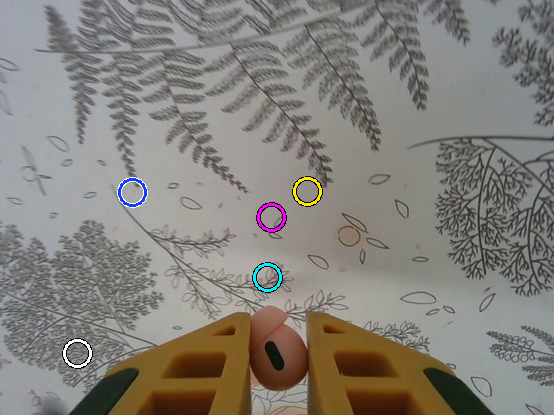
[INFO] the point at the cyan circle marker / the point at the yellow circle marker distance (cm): 3.6
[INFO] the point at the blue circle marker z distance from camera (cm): 13.2
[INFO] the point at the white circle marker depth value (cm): 15.6
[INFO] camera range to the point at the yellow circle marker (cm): 11.7
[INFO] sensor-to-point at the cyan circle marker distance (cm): 12.7
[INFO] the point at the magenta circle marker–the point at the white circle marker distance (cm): 11.6
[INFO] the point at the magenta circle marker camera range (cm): 12.2
